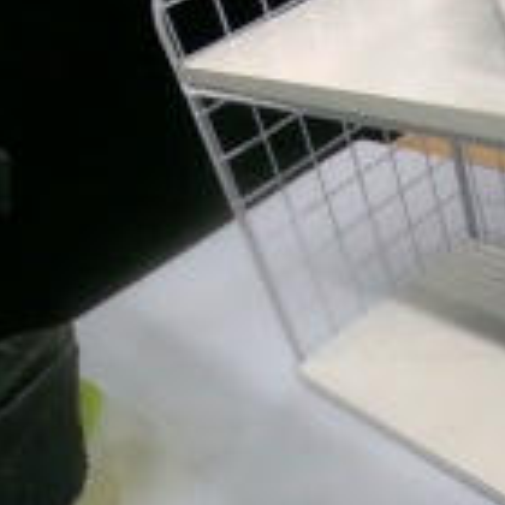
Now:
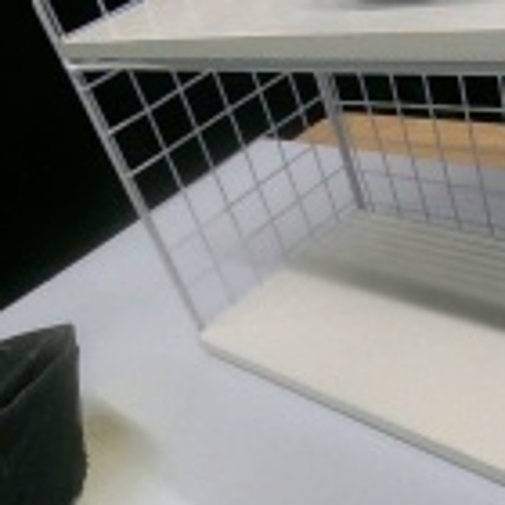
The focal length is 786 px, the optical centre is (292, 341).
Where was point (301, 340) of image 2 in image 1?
[406, 389]
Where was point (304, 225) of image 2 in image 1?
[414, 253]
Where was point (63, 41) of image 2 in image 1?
[183, 64]
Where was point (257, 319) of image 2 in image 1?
[359, 357]
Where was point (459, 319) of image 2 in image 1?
out of view
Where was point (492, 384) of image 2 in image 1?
out of view
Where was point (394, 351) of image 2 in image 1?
out of view
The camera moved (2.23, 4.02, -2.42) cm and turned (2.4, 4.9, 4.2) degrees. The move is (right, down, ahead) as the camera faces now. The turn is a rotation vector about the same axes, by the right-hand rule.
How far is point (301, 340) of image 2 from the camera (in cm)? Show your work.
Same point in image 1: (406, 389)
Lens distortion: small
With the camera's turn undone = (406, 389) rotated by (-2.4, -4.9, -4.2) degrees = (343, 416)
Parallax in y = 416 - 340 = 76 px
Pixels from centre = 416 - 341 = 75 px
Depth = (focal length · move down - pixels from centre · move ahead) / parallax = (786 · 4.02 - 75 · (-2.42)) / 76 = (3159.72 - (-181.5)) / 76 = 3341.22 / 76 = 44.0 cm
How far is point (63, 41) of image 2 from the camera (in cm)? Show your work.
Same point in image 1: (183, 64)
Lens distortion: small
With the camera's turn undone = (183, 64) rotated by (-2.4, -4.9, -4.2) degrees = (97, 107)
Parallax in y = 107 - 41 = 66 px
Pixels from centre = 107 - 341 = -234 px
Depth = (focal length · move down - pixels from centre · move ahead) / parallax = (786 · 4.02 - (-234) · (-2.42)) / 66 = (3159.72 - 566.28) / 66 = 2593.44 / 66 = 39.3 cm
